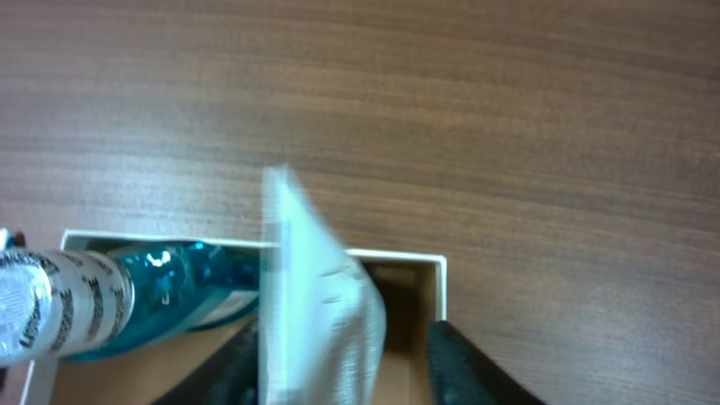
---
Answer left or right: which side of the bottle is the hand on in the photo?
Right.
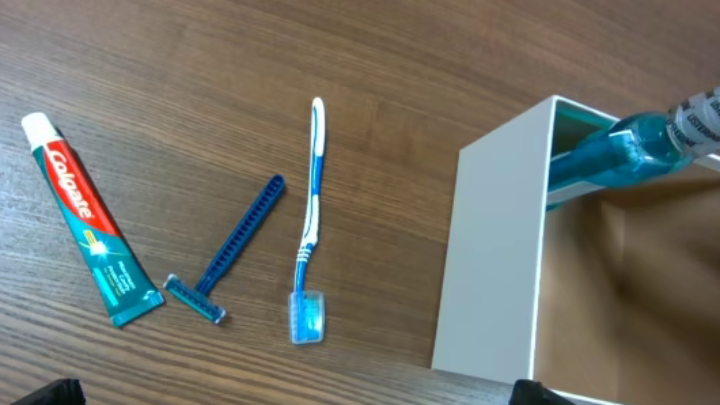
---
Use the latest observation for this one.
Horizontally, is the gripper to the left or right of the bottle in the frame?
Left.
